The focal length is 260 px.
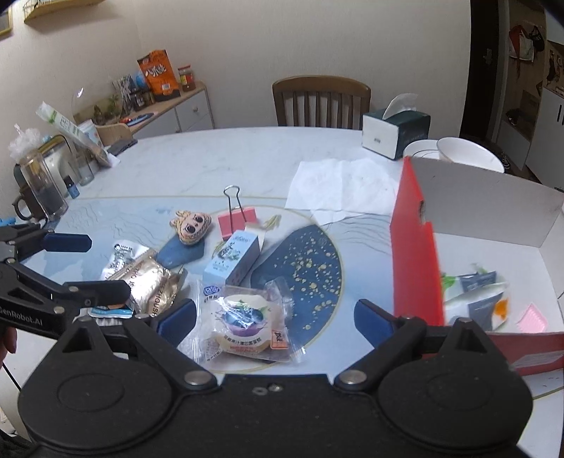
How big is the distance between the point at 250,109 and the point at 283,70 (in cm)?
27.1

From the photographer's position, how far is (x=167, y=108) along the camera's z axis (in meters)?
0.91

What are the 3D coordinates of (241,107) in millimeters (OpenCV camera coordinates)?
(-177, -685, 1224)

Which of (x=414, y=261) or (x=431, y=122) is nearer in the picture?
(x=414, y=261)

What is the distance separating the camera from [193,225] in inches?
13.53

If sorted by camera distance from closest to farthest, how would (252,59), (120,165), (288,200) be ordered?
(288,200)
(120,165)
(252,59)

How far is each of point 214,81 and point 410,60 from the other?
958 mm

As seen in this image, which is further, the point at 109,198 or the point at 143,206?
the point at 109,198

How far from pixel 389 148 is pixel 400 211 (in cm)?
24.5

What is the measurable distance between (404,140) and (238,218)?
1.156 ft

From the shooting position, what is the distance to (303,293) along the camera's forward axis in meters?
0.28

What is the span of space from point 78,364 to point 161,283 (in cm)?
22.2

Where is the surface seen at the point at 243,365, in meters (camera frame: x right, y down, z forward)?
(-0.031, 0.117, 0.227)

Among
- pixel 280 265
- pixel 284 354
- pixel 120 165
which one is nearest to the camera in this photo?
pixel 284 354

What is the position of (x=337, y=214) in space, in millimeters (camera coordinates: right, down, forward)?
(86, -38, 364)

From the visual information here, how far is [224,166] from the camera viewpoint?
50.5cm

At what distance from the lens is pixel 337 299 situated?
0.27 m

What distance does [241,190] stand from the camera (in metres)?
0.43

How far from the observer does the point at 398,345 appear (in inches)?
2.76

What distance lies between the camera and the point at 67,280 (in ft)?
1.09

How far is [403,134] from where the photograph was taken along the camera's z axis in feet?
1.40

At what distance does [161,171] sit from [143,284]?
14.47 inches
